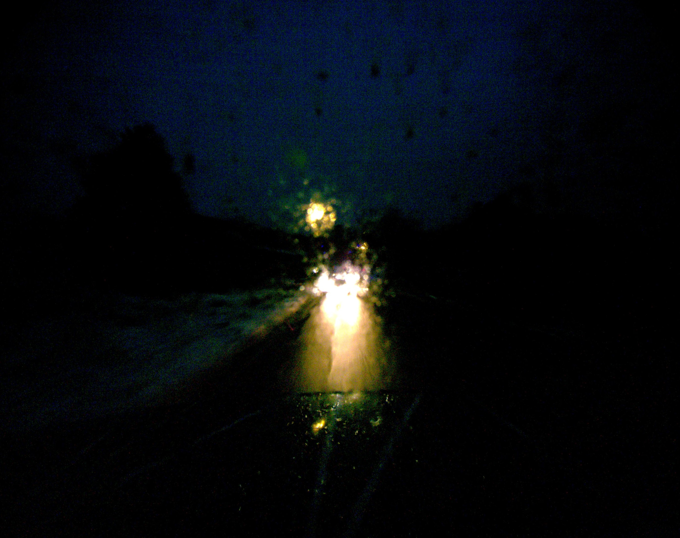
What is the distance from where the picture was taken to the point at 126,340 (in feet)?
20.2

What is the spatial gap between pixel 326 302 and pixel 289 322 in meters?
4.65

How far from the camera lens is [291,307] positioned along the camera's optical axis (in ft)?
33.8

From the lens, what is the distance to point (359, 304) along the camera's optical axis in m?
11.7

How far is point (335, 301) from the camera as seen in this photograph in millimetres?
12628

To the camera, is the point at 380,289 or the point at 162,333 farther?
the point at 380,289

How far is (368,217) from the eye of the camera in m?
33.1

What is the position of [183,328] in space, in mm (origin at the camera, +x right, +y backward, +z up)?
(-5063, -7674, -1816)

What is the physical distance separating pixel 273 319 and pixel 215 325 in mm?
1918

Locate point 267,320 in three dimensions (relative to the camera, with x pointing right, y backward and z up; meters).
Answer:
(-2.42, -7.86, -1.62)

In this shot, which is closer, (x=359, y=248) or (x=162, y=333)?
(x=162, y=333)

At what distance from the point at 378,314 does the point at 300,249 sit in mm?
40120

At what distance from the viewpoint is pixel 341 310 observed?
385 inches

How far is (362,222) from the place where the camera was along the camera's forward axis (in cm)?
3449

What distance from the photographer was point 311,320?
793 cm

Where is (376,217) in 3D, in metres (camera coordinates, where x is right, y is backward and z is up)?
(4.89, -33.52, 7.58)

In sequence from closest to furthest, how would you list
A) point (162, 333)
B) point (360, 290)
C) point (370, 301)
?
point (162, 333) < point (370, 301) < point (360, 290)

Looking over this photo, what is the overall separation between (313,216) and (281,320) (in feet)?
47.6

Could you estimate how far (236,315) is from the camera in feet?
30.9

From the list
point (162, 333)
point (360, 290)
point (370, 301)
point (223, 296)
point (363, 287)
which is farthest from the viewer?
point (363, 287)

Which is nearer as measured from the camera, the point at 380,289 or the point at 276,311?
the point at 276,311

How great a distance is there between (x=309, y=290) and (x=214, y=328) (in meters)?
11.9

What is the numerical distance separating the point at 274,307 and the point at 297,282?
1548 centimetres
